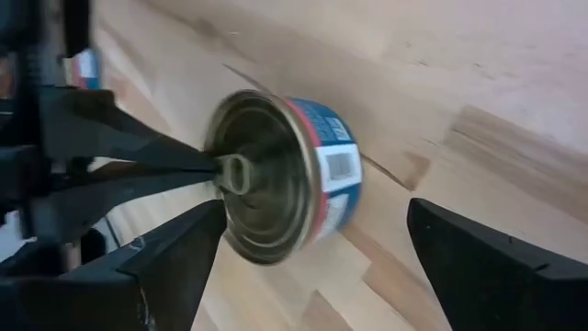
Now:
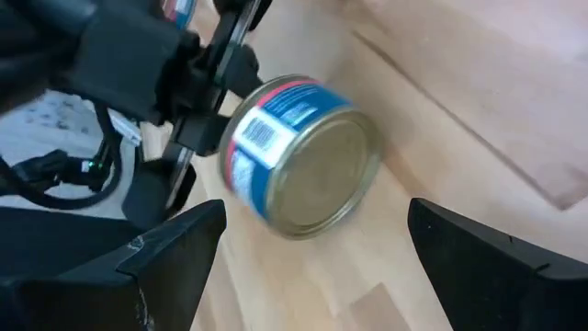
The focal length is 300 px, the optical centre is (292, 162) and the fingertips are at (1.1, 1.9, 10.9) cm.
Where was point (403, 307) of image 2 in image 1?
[338, 306]
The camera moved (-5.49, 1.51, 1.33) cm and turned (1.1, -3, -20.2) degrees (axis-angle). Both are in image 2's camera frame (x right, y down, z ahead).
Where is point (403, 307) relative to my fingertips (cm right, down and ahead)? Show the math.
In image 1: (338, 306)
Lens distortion: small
Without the rotation = (338, 306) rotated by (-1.1, 3, 20.2) degrees = (300, 324)
Shift in x = 300 - 403 = -103 px
Pixels from centre = 300 - 292 = 8 px
Depth = (focal length × move right - pixels from centre × move ahead) / shift = (300 × (-5.49) - 8 × 1.33) / (-103) = (-1647 - 10.64) / (-103) = -1657.64 / (-103) = 16.1 cm
Right of the camera = (x - centre x) × depth / focal length = (403 - 292) × 16.1 / 300 = 6.0 cm
Down from the camera = (y - centre y) × depth / focal length = (307 - 162) × 16.1 / 300 = 7.8 cm
From the fingertips = (right, down, depth) - fingertips = (6.0, 7.8, 16.1) - (1.1, 1.9, 10.9) = (4.9, 5.9, 5.2) cm
Is that point where the fingertips would close? no
